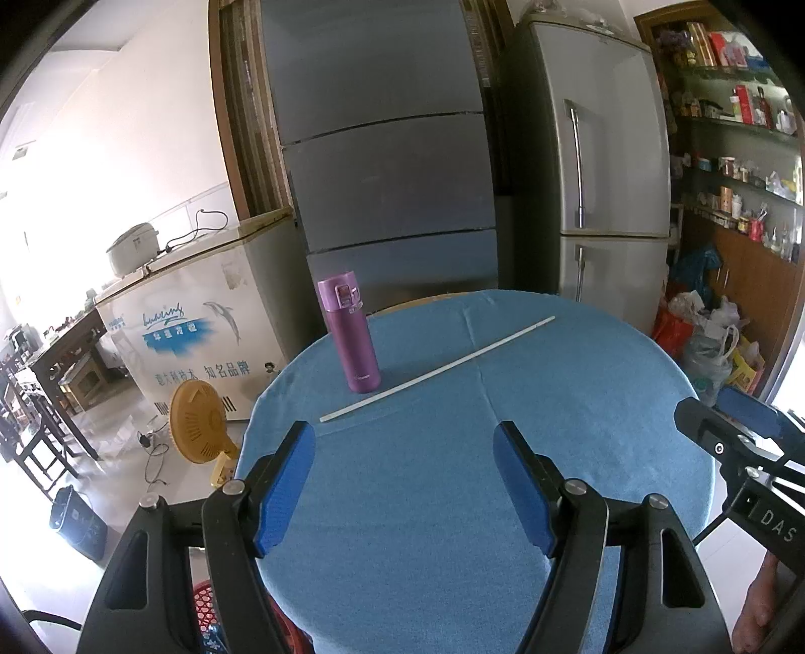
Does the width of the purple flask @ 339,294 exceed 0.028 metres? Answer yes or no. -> Yes
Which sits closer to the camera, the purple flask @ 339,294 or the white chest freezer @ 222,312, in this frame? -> purple flask
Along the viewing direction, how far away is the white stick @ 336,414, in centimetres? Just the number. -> 52.3
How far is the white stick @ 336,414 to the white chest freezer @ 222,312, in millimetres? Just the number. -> 808
